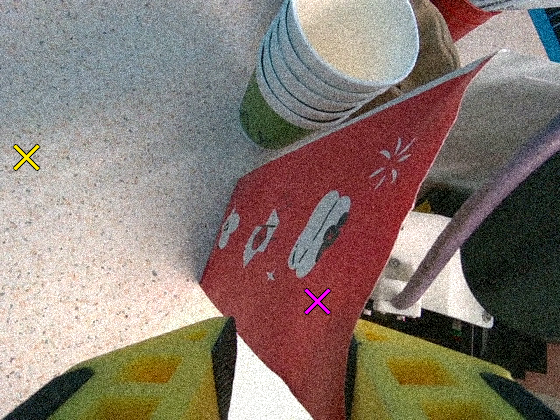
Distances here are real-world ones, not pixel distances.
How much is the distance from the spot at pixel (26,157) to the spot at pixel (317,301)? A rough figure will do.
29 cm
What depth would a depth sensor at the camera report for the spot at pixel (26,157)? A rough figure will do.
28 cm
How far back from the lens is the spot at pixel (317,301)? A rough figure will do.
10 cm
